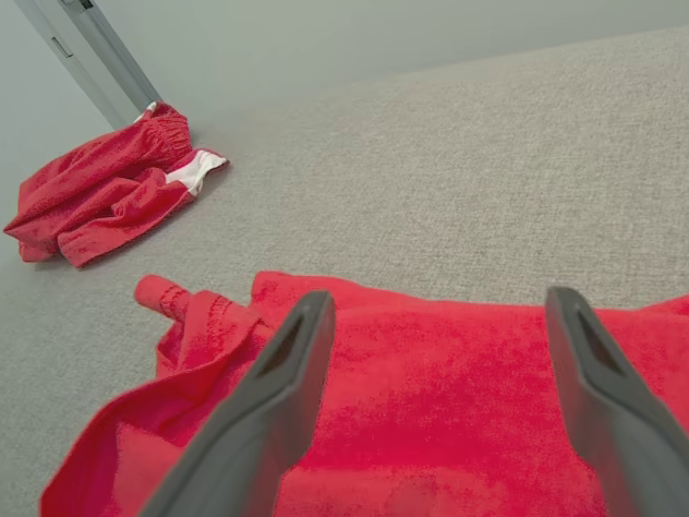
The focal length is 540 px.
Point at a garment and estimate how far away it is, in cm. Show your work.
Location: (98, 196)
Edges: (18, 242), (190, 144)
Size in pixels = √((190 - 18)² + (242 - 144)²) = 198 px
Physical size ≈ 13.8 cm
Distance = focal length · physical size / size in pixels = 540 · 13.8 / 198 = 37.6 cm
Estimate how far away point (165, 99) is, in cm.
104.7
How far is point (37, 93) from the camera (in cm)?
83.6
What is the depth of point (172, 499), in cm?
6.4
